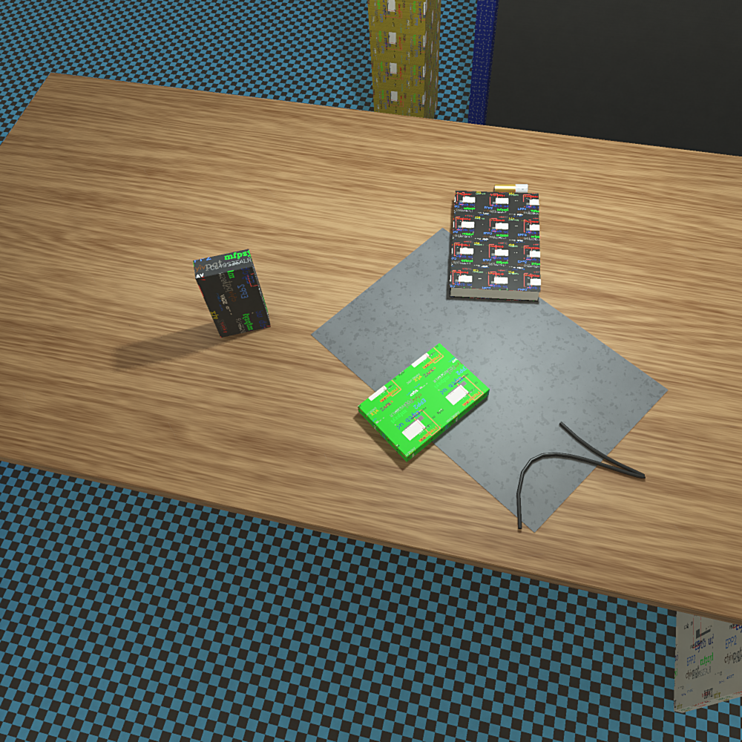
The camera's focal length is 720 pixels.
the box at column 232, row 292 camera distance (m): 1.2
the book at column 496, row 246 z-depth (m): 1.3
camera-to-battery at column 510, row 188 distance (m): 1.4
